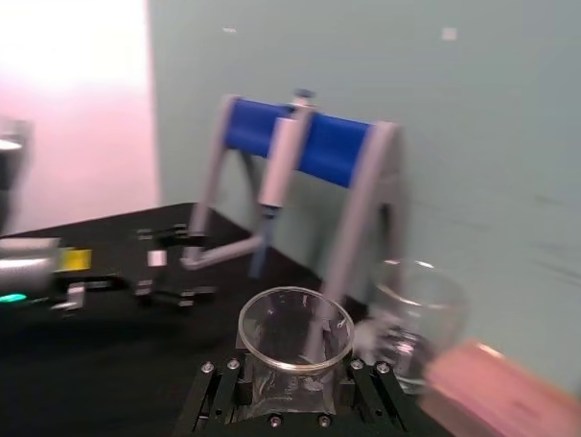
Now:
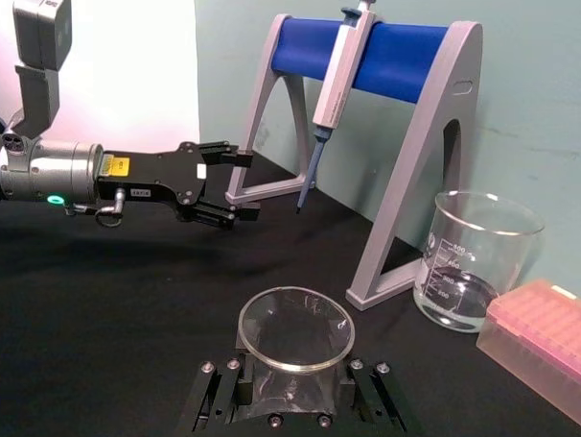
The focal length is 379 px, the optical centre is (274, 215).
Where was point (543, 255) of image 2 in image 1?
[472, 316]
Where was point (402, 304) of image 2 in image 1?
hidden
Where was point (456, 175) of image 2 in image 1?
[393, 246]
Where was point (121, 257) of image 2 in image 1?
[78, 339]
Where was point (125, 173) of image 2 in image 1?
[81, 266]
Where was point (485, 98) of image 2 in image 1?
[413, 176]
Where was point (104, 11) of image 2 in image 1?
[59, 77]
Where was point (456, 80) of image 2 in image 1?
[384, 172]
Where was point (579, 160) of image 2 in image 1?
[491, 235]
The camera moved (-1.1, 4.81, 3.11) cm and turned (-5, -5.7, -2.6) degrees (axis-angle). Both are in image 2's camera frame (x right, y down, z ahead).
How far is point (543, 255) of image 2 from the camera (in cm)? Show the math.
Same point in image 1: (472, 316)
Lens distortion: small
With the camera's turn undone = (472, 316) rotated by (5, 5.7, 2.6) degrees = (514, 296)
Shift in y = 296 − 255 = 41 px
Pixels from centre = 296 − 215 = 81 px
Depth = (focal length × move down − pixels from centre × move ahead) ÷ shift = (379 × 4.81 − 81 × 3.11) ÷ 41 = (1822.99 − 251.91) ÷ 41 = 1571.08 ÷ 41 = 38.3 cm
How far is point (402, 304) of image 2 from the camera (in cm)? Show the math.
Same point in image 1: hidden, so can't triangulate
Depth by eye ≈ 40.5 cm
